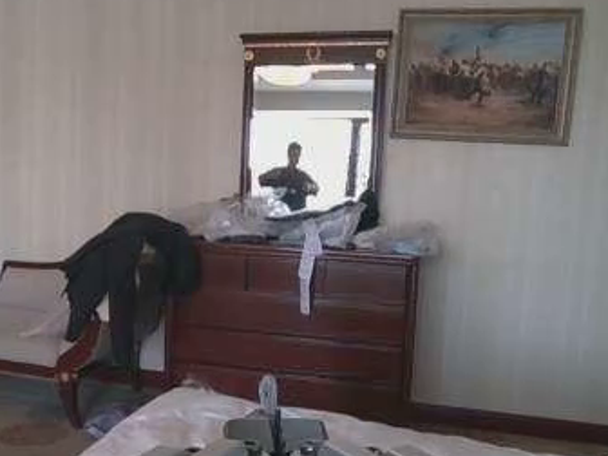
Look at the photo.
Depth estimate for the surface at (198, 129), please. Looks like 3.79 m.
how far away is the surface at (241, 218) from the camera in this shot It's roughly 3.35 m from the lens.
What's the distance between the surface at (125, 402) and the surface at (145, 189)? Close to 1.17 m.
how far is it the surface at (567, 337) to the surface at (364, 127) It comes to 1.40 m.
What's the camera's distance to the surface at (299, 196)? Estimated at 3.65 m.
What's the range from the camera to the surface at (125, 402)? 3.50 m, roughly.
how far away is the surface at (567, 337) from the camera in this shot The camera is 3.48 m from the surface at (567, 337).
